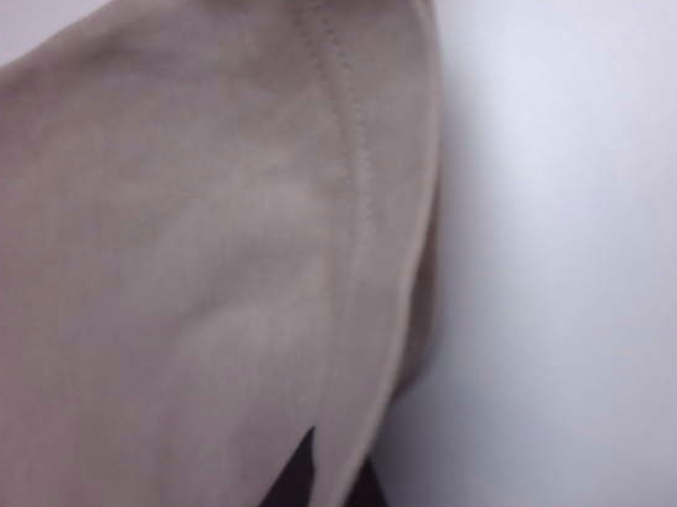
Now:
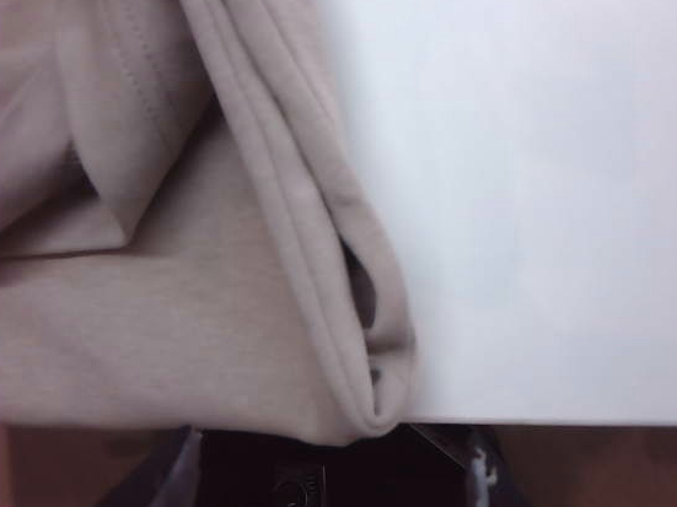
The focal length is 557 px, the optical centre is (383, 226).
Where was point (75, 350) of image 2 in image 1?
out of view
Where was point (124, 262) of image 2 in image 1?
out of view
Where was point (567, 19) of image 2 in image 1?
out of view
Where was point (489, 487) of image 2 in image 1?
on the gripper
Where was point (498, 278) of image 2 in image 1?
out of view
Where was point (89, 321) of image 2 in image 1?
out of view
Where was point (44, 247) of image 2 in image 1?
out of view
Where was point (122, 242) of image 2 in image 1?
out of view
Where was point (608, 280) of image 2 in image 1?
out of view
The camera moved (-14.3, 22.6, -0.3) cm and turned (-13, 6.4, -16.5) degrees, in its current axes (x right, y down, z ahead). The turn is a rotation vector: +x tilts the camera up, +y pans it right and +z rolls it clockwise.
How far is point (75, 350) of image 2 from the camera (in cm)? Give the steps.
Same point in image 1: out of view, so can't triangulate
Estimated depth ~ 15.2 cm
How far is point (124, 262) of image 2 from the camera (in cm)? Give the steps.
Same point in image 1: out of view, so can't triangulate
Estimated depth ~ 15.4 cm
